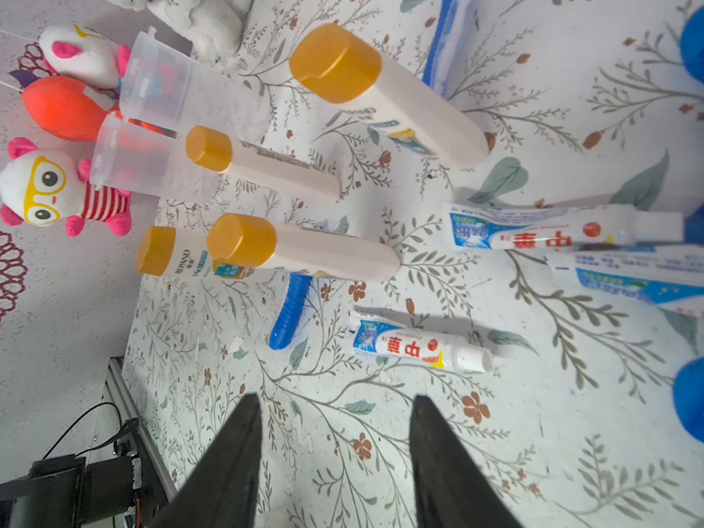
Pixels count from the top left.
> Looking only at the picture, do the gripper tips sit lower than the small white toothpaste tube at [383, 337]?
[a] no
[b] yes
[b]
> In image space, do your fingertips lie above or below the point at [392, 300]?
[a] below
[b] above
[a]
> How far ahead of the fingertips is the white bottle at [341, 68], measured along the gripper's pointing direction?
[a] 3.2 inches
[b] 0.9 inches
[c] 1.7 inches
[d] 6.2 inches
[a]
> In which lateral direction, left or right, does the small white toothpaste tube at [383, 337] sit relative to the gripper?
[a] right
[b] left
[a]
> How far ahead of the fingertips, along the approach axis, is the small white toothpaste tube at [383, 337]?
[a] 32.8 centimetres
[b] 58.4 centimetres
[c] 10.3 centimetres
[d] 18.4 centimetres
[c]
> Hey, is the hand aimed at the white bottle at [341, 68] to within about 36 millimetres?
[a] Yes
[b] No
[b]
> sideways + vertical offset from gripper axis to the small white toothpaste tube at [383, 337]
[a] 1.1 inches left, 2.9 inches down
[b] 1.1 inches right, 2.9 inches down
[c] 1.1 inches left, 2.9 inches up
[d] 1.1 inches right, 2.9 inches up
[b]
